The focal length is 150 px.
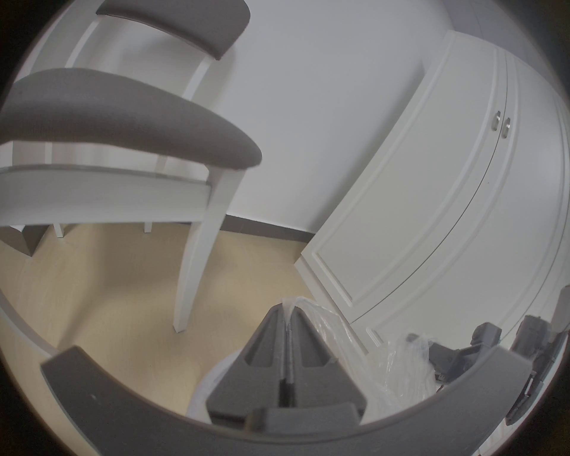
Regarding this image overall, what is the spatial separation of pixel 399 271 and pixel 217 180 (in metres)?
0.560

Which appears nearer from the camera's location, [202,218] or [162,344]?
[202,218]

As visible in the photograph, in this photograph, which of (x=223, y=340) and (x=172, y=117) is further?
(x=223, y=340)

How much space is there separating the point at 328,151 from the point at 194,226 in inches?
28.70

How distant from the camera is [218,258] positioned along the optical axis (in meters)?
0.563

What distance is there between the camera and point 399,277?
1.383 ft

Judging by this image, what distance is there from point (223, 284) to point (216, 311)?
0.104 metres

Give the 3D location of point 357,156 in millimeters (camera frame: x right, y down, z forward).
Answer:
(424, -418, 797)

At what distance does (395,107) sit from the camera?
2.143 feet

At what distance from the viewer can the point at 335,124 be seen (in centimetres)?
60.7

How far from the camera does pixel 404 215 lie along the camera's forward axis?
44.0 centimetres

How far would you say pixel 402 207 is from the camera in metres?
0.447

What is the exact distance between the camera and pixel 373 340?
0.427m

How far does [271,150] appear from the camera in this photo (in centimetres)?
57.7

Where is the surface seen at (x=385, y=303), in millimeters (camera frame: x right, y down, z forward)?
(344, 256, 438)

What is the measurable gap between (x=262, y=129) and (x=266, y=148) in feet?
0.252

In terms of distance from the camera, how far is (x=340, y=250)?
2.006 feet

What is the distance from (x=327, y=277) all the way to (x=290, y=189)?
1.467 ft

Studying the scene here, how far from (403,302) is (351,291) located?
0.193 metres

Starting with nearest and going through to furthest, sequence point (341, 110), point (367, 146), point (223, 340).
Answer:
1. point (223, 340)
2. point (341, 110)
3. point (367, 146)

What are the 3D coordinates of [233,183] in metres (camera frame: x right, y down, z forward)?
(-0.050, -0.044, 0.143)

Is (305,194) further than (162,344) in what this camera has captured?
Yes

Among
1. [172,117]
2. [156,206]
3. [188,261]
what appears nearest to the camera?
[172,117]
